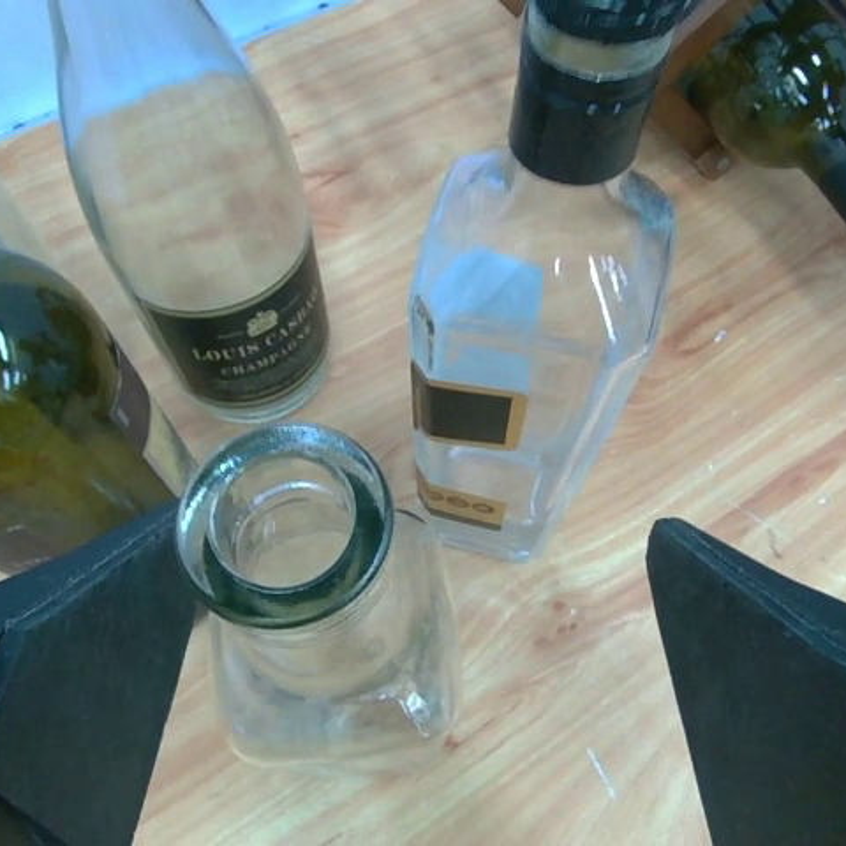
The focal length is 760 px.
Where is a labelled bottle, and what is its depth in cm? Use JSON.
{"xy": [184, 171], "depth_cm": 25.0}
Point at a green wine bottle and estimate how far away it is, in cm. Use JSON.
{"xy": [776, 80], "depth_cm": 37.1}
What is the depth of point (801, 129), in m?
0.370
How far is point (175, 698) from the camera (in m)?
0.335
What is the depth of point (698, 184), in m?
0.469
